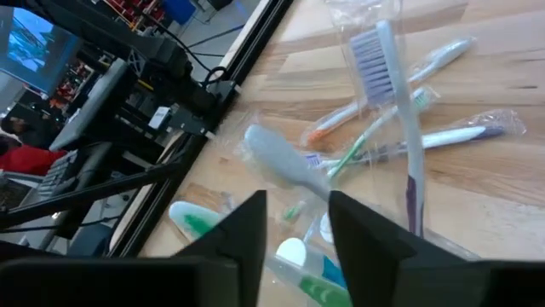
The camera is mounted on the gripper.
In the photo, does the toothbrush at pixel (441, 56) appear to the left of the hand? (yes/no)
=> No.
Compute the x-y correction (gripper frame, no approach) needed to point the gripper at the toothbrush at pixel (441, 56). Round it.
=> Right 0.15 meters / up 0.05 meters.
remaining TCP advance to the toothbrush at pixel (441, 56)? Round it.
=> Approximately 0.19 meters.
